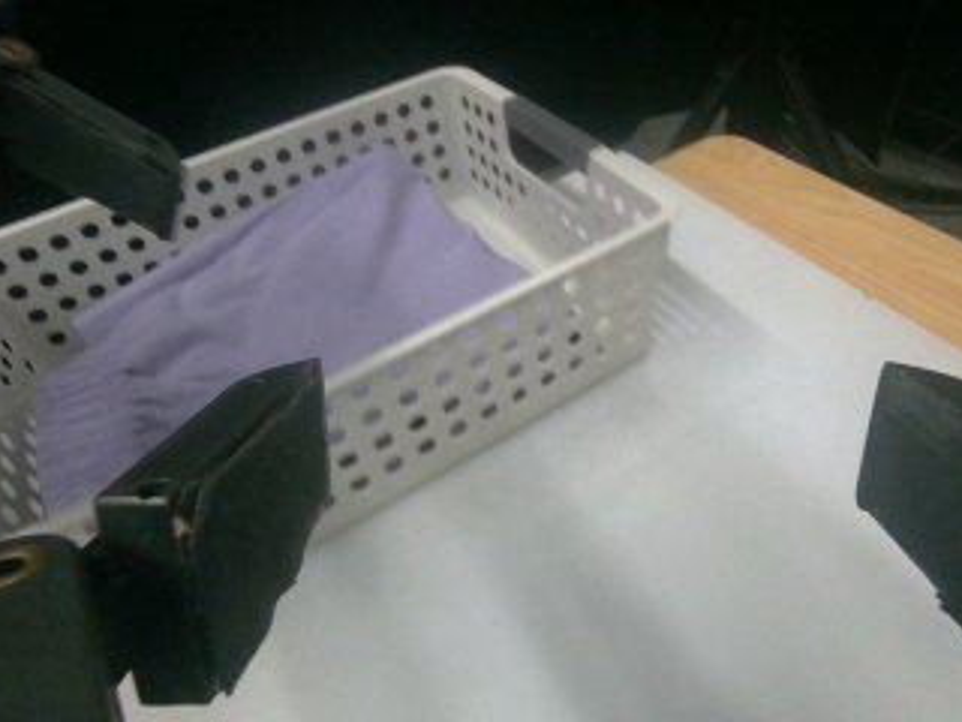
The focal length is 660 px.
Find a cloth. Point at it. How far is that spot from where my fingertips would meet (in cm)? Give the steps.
Where the fingertips would meet: at (579, 398), depth ~ 11.2 cm
Cloth: at (350, 263), depth ~ 35.1 cm
Forward = object depth - fingertip depth = 35.1 - 11.2 = 23.9 cm
Right of the fingertips ~ -10.4 cm
Down from the fingertips ~ -5.8 cm
Total distance = sqrt(forward**2 + right**2 + down**2) = sqrt(23.9**2 + (-10.4)**2 + (-5.8)**2) = 26.7 cm
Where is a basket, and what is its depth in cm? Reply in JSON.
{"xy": [455, 383], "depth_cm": 25.0}
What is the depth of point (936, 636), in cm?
21.5
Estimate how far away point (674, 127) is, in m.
1.416
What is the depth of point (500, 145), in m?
0.368
